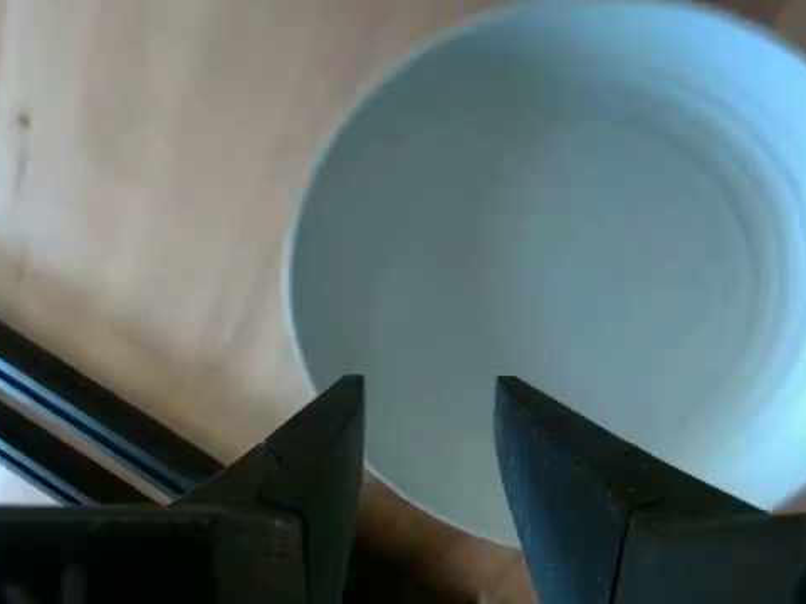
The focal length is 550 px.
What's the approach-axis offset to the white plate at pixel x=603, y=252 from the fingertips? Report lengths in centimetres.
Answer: 9.4 cm
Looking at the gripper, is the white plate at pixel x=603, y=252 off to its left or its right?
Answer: Right
